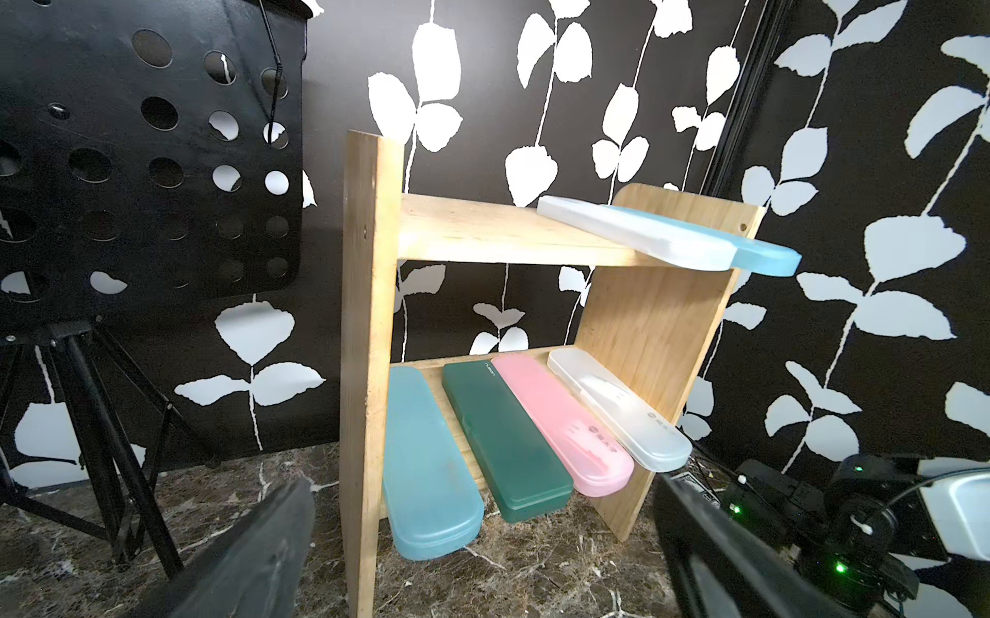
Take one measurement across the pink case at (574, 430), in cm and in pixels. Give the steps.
Actual size ~ 20.3 cm
Edges: (524, 355), (615, 490)
Size in the image = sqrt((615 - 524)**2 + (490 - 355)**2) = 163 px
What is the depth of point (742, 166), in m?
0.761
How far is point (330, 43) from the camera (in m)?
0.436
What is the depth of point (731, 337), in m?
0.784
